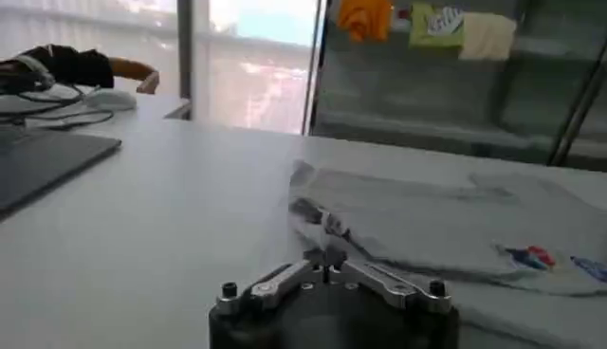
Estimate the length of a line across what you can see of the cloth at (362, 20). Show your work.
Physical size ≈ 18.3 cm
Edge pixels: (338, 20), (390, 20)
Apparent size = 390 - 338 = 52 px
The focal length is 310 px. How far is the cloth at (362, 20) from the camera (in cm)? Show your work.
Distance = focal length · physical size / apparent size = 310 · 18.3 / 52 = 109.1 cm
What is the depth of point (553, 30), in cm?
126.6
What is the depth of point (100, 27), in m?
1.665
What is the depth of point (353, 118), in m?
1.217
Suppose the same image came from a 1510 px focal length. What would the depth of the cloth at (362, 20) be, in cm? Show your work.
Distance = focal length · physical size / apparent size = 1510 · 18.3 / 52 = 531.4 cm
